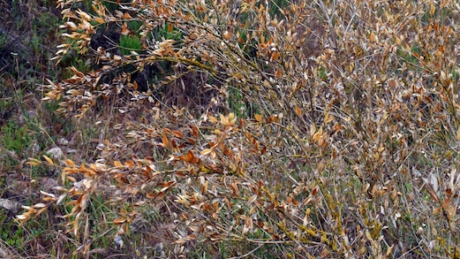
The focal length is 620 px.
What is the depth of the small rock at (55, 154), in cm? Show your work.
Edge pixels: (45, 153), (63, 153)
Actual size ~ 10.6 cm
Apparent size = 63 - 45 = 18 px
Depth = focal length * actual size / apparent size = 620 * 10.6 / 18 = 365.1 cm
